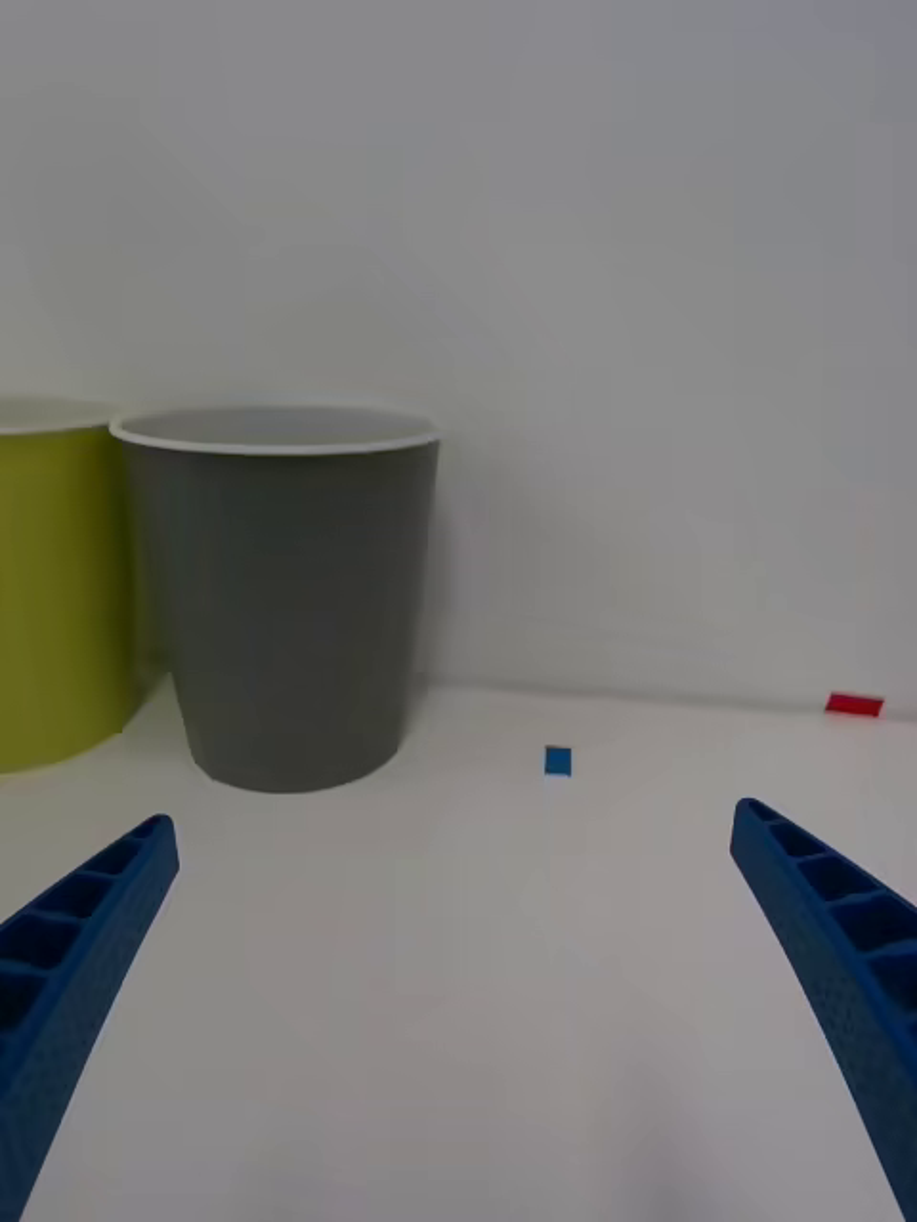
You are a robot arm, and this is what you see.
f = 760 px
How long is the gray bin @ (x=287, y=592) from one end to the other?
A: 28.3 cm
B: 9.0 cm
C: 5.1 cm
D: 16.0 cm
A: 28.3 cm
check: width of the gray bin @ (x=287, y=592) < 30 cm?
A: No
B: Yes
B: Yes
